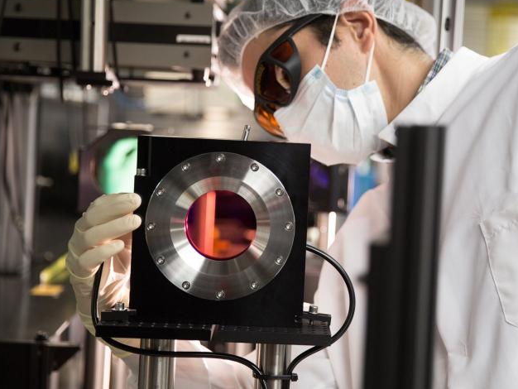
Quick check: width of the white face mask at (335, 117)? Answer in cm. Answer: approx. 17.0 centimetres
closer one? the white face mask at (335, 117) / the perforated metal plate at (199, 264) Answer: the perforated metal plate
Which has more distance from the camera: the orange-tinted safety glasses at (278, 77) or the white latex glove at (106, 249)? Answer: the orange-tinted safety glasses
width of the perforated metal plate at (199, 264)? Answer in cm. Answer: approx. 12.9 centimetres
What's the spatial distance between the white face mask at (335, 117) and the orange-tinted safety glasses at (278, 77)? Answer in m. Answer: approx. 0.094 metres
